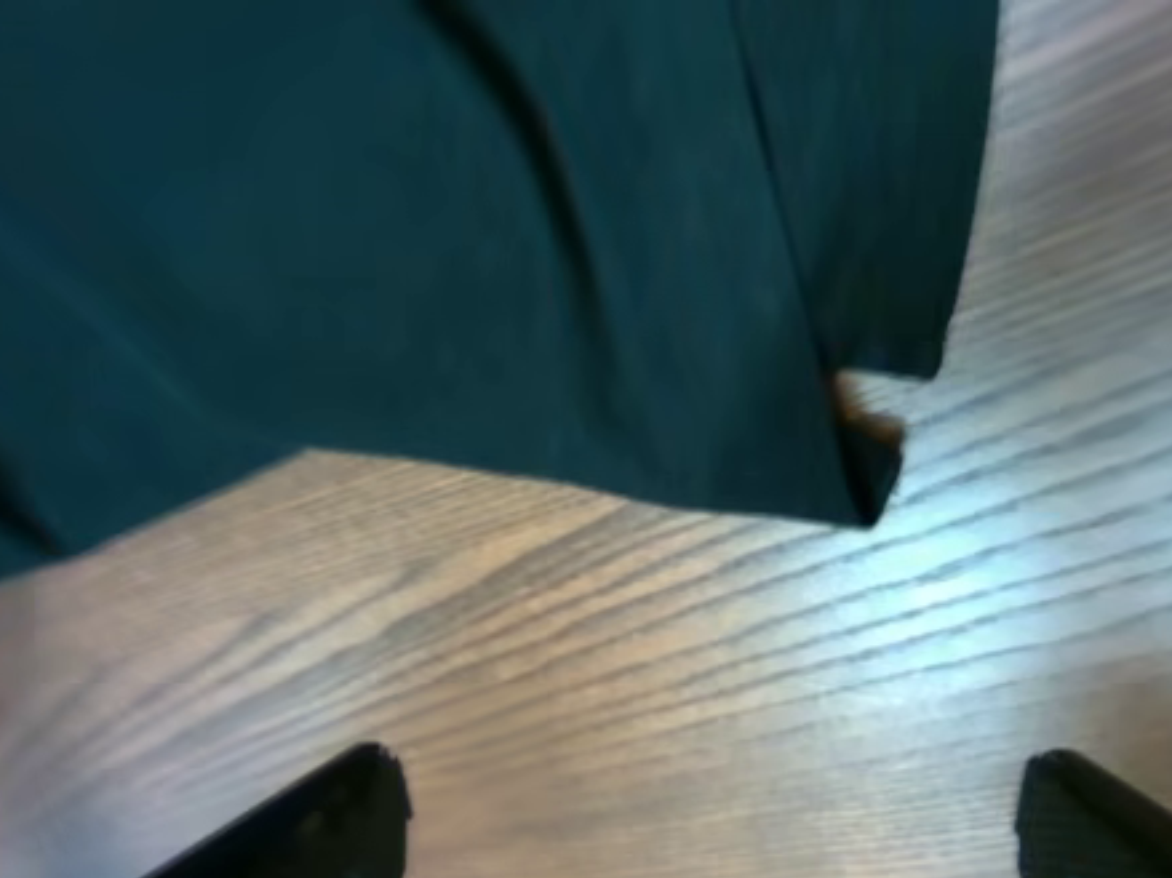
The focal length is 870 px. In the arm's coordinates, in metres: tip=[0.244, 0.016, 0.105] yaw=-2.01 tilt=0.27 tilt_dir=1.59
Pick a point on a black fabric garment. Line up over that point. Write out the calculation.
Black fabric garment: pixel (495, 236)
Going straight down, the gripper lands at: (841, 366)
Gap right in the image ≈ -0.081 m
Gap up in the image ≈ 0.024 m
Image right, in the arm's axes = (cos(yaw), sin(yaw)) = (cos(-2.01), sin(-2.01)) = (-0.425, -0.905)
Image up, in the arm's axes = (-sin(yaw), cos(yaw)) = (0.905, -0.425)
Move = gap right × image right + gap up × image up = -0.081 × (-0.425, -0.905) + 0.024 × (0.905, -0.425) = (0.056, 0.063) m
New position = tip + move = (0.244, 0.016) + (0.056, 0.063) = (0.300, 0.079) m
Distance to move = √(0.056² + 0.063²) = 0.084 m
Lined up already (within 0.02 m)? 0.084 ≥ 0.02, so no
